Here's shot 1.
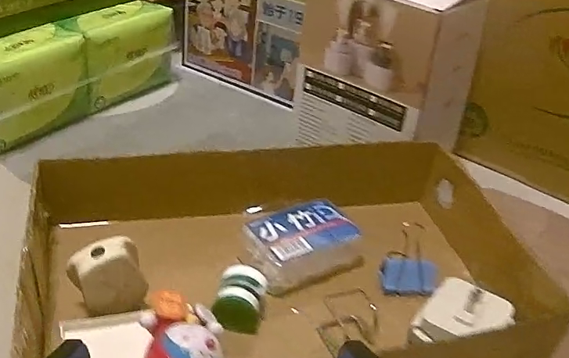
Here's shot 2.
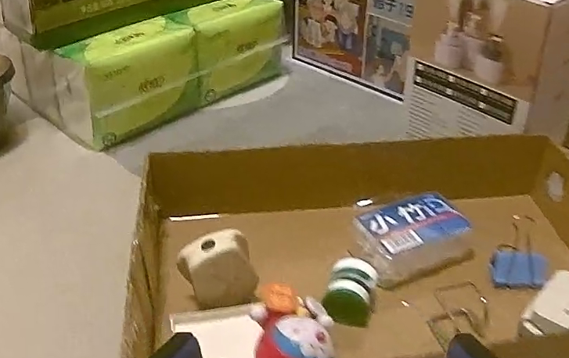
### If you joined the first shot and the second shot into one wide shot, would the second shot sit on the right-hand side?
No.

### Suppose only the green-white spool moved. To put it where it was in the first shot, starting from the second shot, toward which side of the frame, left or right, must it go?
Left.

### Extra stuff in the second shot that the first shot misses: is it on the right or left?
Left.

